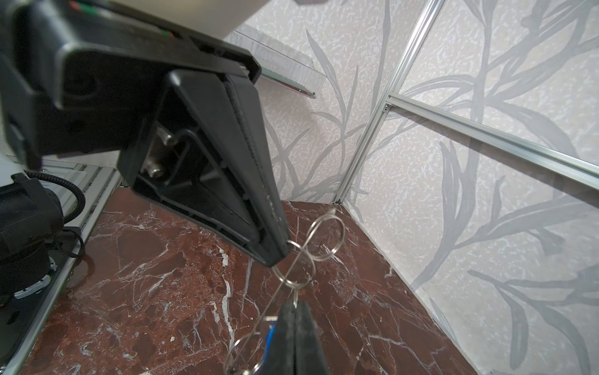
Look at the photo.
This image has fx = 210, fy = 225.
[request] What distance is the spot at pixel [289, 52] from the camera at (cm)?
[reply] 53.9 cm.
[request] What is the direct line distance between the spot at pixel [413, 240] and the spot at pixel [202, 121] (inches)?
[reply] 26.7 in.
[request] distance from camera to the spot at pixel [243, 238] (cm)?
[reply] 9.9 cm.
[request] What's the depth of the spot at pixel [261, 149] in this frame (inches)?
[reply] 3.9 in.
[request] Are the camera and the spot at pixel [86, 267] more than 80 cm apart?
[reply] Nope.
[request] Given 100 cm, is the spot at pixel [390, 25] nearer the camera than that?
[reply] Yep.
